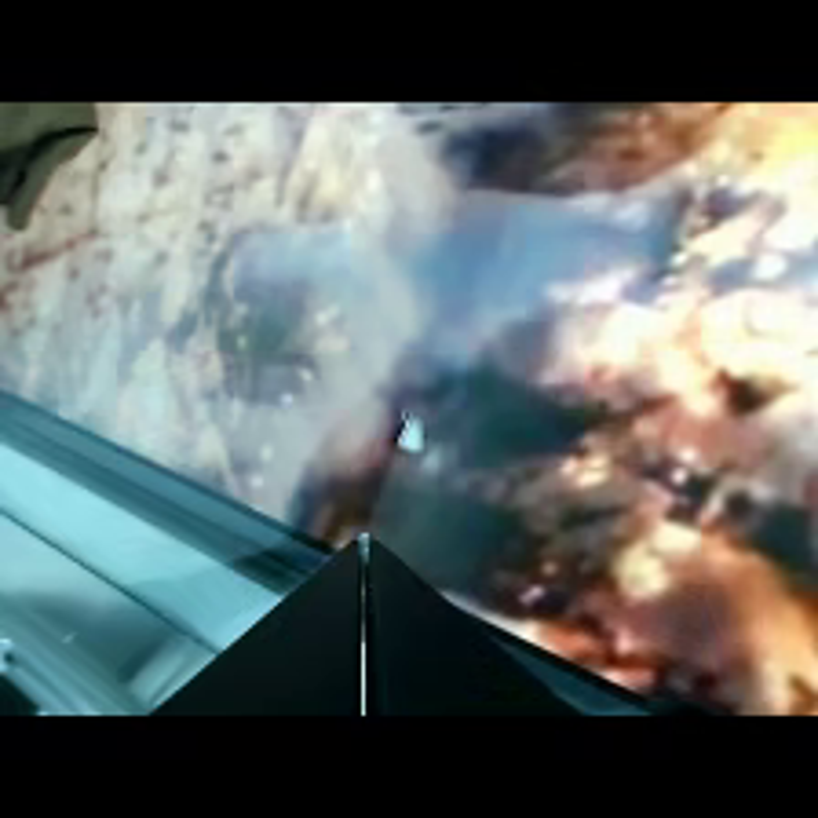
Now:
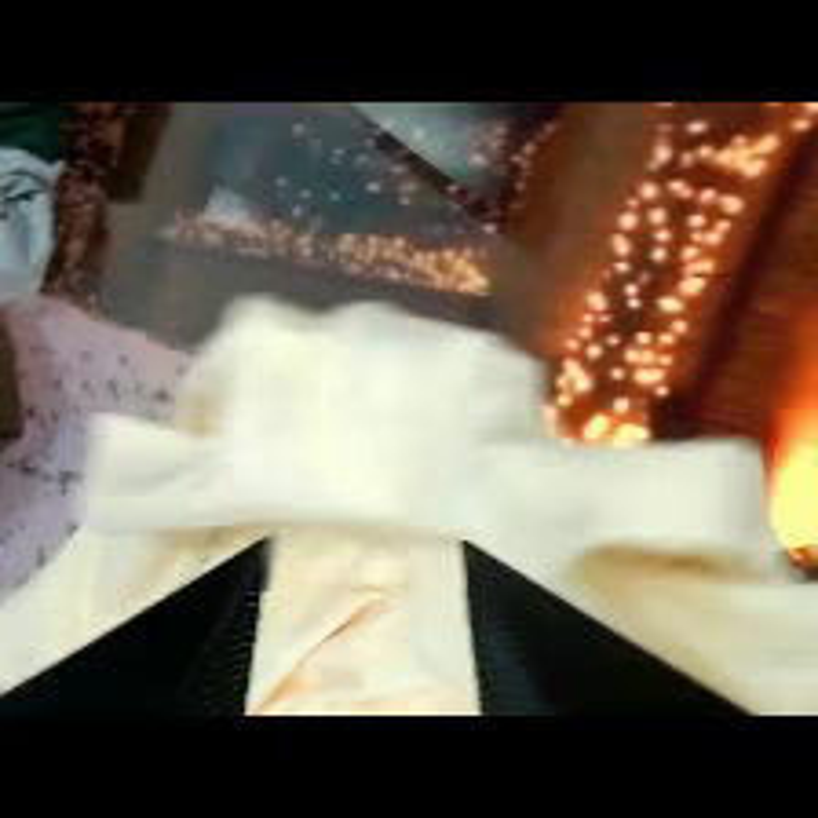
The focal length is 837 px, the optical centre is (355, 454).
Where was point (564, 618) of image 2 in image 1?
on the gripper
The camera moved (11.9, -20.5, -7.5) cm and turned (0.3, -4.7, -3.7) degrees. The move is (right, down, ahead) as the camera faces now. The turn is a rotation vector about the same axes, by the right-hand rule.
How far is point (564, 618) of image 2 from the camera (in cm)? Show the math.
In image 1: it moves with the camera, so can't triangulate
Estimated depth ~ 17.6 cm
